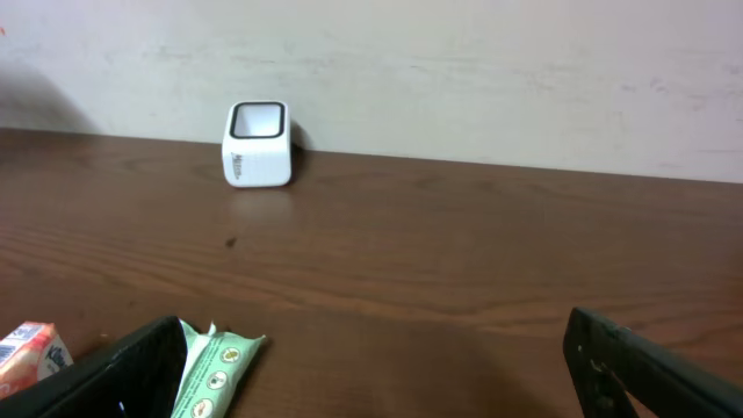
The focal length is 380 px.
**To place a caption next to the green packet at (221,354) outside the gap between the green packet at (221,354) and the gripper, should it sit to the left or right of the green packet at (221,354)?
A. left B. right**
A.

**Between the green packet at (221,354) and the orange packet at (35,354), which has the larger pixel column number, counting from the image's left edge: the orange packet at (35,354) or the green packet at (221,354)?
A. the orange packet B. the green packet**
B.

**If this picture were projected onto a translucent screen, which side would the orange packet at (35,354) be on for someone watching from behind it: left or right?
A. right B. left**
A.

